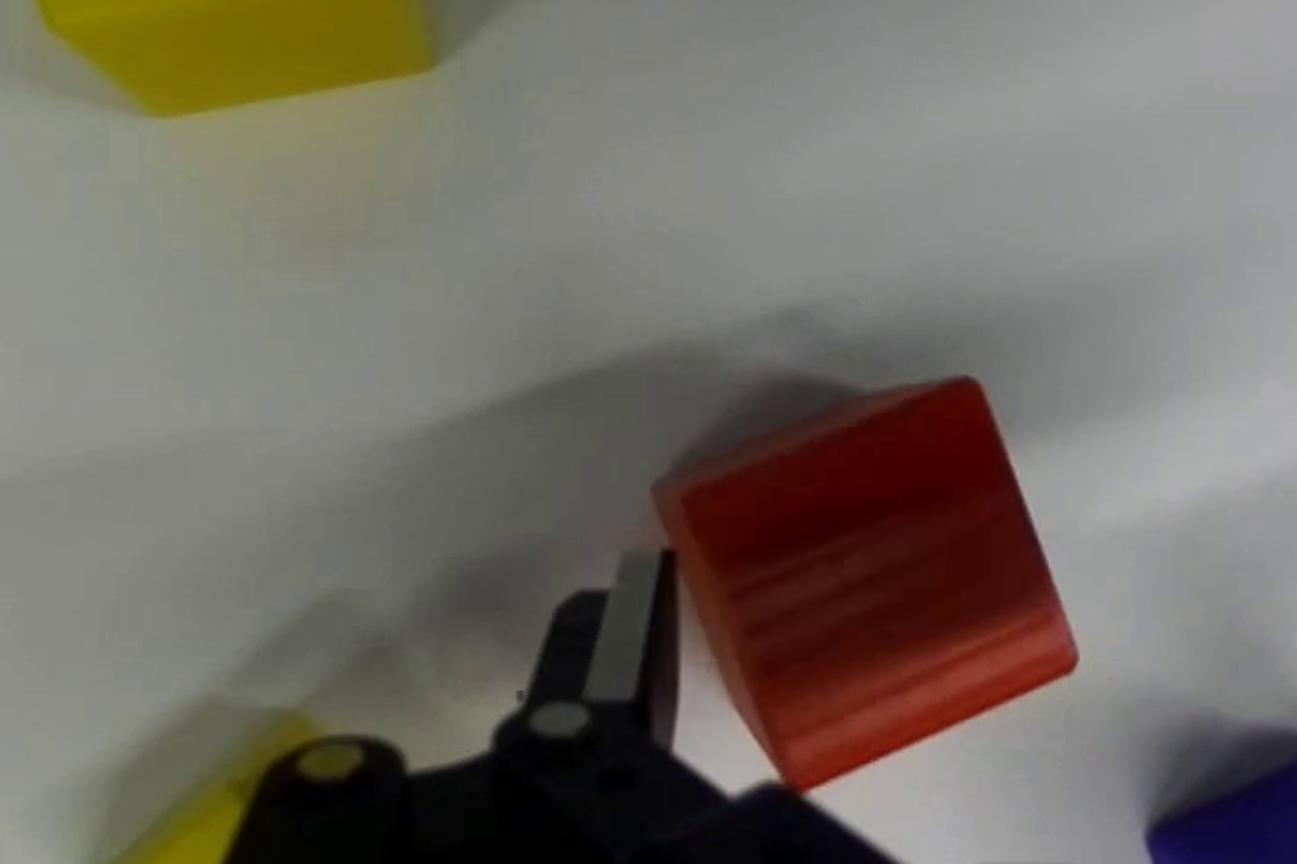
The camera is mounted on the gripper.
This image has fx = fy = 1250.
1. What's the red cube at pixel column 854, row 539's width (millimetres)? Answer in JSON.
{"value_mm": 53}
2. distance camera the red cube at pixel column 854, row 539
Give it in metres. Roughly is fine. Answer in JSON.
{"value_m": 0.19}
